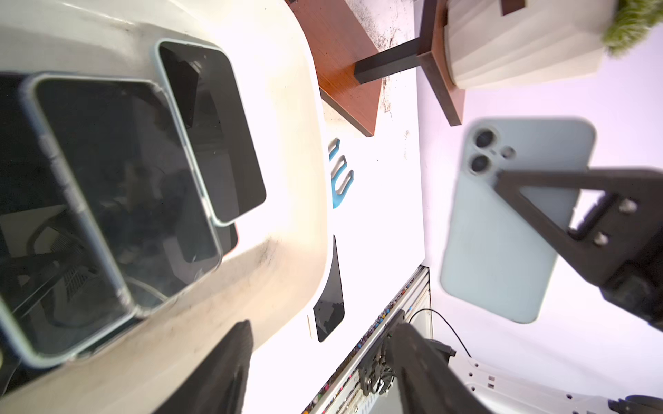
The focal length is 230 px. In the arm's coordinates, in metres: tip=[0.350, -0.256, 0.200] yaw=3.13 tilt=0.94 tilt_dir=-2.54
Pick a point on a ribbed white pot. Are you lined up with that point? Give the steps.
Ribbed white pot: at (520, 47)
Where the gripper would land if lowered vertically: (193, 271)
Error right in the image: about 0.213 m
Error up in the image: about 0.190 m
Image right, in the arm's axes = (cos(yaw), sin(yaw)) = (cos(3.13), sin(3.13)) = (-1.000, 0.012)
Image up, in the arm's axes = (-sin(yaw), cos(yaw)) = (-0.012, -1.000)
Move = error right * image right + error up * image up = 0.213 * (-1.000, 0.012) + 0.190 * (-0.012, -1.000) = (-0.215, -0.187) m
New position = tip + move = (0.350, -0.256) + (-0.215, -0.187) = (0.135, -0.443) m
Distance to move = sqrt((-0.215)^2 + (-0.187)^2) = 0.285 m
Lined up (within 0.02 m)? 0.285 >= 0.02, so no
